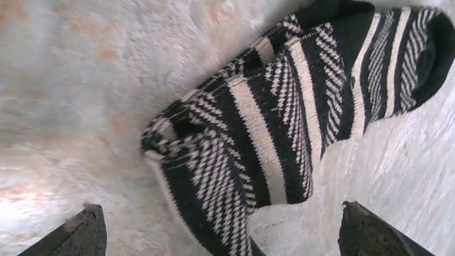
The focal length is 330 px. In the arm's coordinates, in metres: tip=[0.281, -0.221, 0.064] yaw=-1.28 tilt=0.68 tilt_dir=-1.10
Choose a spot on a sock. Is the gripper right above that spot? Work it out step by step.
Sock: at (238, 146)
Going straight down, the gripper lands at: (174, 181)
Error right in the picture ≈ 0.043 m
Error up in the picture ≈ -0.007 m (as if seen from straight overhead; perspective puts the point's pixel above the landing spot)
Picture right, in the arm's axes = (cos(yaw), sin(yaw)) = (cos(-1.28), sin(-1.28)) = (0.287, -0.958)
Picture up, in the arm's axes = (-sin(yaw), cos(yaw)) = (0.958, 0.287)
Move = error right × picture right + error up × picture up = 0.043 × (0.287, -0.958) + (-0.007) × (0.958, 0.287) = (0.006, -0.043) m
Goal = tip + move = (0.281, -0.221) + (0.006, -0.043) = (0.287, -0.264) m
Distance to move = √(0.006² + (-0.043)²) = 0.043 m
Lined up (within 0.02 m)? 0.043 ≥ 0.02, so no
